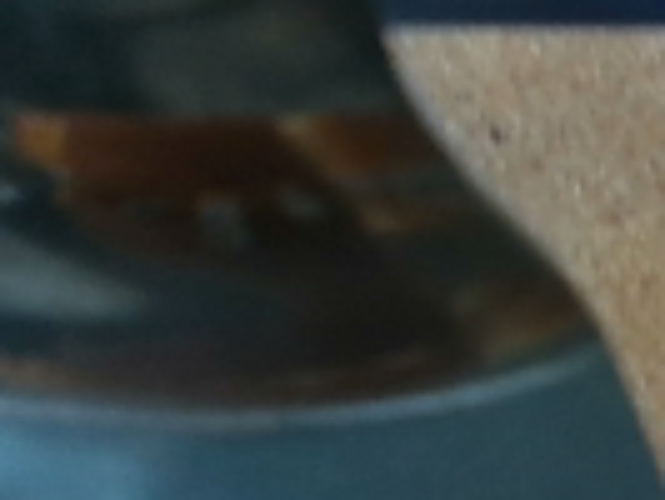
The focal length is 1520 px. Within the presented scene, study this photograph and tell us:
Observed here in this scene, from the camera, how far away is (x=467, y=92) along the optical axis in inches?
9.39

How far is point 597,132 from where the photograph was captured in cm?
23.6

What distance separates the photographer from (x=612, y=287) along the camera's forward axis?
236mm

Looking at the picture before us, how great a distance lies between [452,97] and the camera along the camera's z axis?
23.9cm

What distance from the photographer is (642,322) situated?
23.5cm

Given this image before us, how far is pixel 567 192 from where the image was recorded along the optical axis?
0.776 feet

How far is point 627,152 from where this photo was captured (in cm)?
23.5

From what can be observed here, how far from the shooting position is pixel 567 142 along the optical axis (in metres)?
0.236

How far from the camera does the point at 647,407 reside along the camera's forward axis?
235mm
